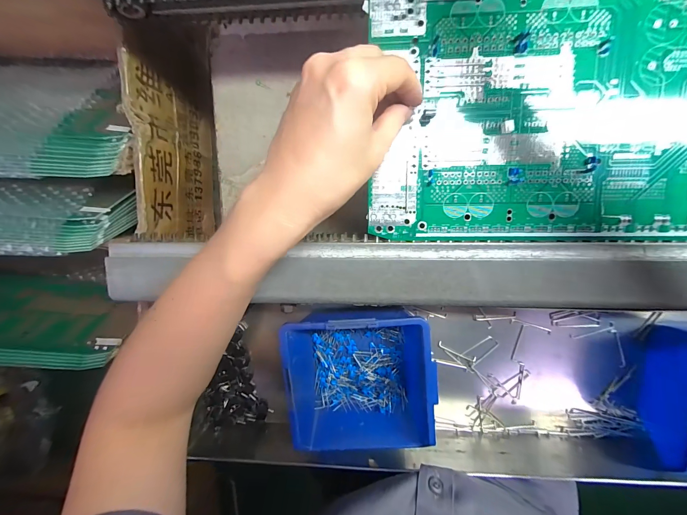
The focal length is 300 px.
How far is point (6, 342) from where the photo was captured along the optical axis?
306 millimetres

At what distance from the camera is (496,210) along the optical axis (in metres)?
0.23

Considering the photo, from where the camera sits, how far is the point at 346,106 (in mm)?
147

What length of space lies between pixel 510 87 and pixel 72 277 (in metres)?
0.54

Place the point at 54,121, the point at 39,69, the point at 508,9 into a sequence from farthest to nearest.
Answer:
1. the point at 39,69
2. the point at 54,121
3. the point at 508,9

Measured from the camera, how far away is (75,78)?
376 millimetres

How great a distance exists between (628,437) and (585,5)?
378mm

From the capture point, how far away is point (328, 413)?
29.5 cm

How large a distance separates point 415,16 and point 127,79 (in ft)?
0.89

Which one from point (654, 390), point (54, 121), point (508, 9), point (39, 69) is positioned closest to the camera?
point (508, 9)

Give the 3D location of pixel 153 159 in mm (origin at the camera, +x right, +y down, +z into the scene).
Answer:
(-200, -104, 312)

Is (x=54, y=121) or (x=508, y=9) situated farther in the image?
(x=54, y=121)

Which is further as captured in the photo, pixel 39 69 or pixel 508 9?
pixel 39 69

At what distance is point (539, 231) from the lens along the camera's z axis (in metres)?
0.23

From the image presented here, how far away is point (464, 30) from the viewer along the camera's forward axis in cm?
21.1

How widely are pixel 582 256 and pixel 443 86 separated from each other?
0.16 m

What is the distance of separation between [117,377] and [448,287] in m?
0.25

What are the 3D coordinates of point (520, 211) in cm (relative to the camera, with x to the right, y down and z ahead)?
(13.5, -3.5, 22.5)

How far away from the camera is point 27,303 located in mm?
353

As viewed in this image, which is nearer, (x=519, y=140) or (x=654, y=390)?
(x=519, y=140)

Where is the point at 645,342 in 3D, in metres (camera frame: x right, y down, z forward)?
(0.284, 0.080, 0.278)

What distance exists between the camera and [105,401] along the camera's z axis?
21.1cm

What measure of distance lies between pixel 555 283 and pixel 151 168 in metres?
0.39
